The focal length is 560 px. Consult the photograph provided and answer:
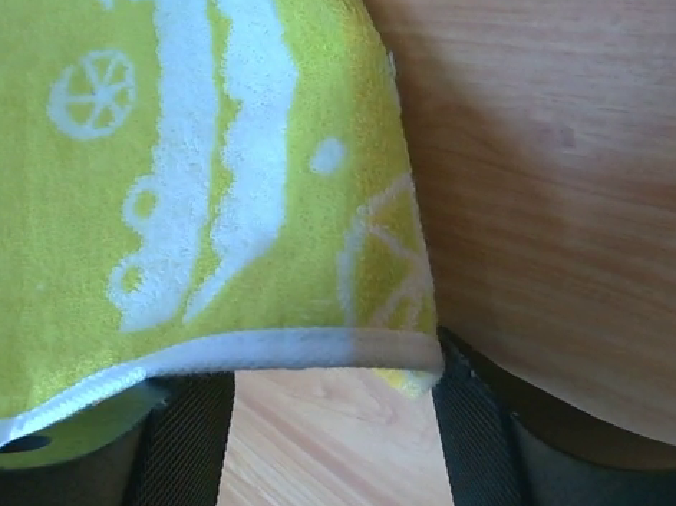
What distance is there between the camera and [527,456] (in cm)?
7.5

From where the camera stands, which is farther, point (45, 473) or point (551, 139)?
point (551, 139)

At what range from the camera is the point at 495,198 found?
0.124 m

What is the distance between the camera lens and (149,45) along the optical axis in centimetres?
15.9

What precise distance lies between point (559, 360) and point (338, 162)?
0.067 m

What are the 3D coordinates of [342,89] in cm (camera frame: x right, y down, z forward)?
(0.1, -3.5, 12.0)

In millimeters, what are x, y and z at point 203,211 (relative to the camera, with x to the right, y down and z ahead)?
(-33, -10, 136)

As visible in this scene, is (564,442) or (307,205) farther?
(307,205)

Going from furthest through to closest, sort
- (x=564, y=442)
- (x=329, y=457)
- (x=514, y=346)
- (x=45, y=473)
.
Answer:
(x=329, y=457) → (x=514, y=346) → (x=564, y=442) → (x=45, y=473)

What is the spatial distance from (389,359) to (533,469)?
0.130 feet

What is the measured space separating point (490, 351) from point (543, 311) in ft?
0.065

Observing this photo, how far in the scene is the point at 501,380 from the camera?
0.347ft

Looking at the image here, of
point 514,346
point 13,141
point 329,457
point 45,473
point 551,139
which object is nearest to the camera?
point 45,473

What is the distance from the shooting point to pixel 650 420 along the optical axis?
11.5 cm

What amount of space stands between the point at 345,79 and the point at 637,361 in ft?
0.279

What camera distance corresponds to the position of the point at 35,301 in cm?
14.8

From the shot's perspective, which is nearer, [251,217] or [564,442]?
[564,442]

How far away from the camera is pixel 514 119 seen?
0.115m

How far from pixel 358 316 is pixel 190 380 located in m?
0.035

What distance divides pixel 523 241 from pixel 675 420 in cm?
4.8

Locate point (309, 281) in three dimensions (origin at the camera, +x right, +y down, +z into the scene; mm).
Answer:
(-6, 6, 112)

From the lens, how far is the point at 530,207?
0.390 ft

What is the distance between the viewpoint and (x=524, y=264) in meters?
0.124
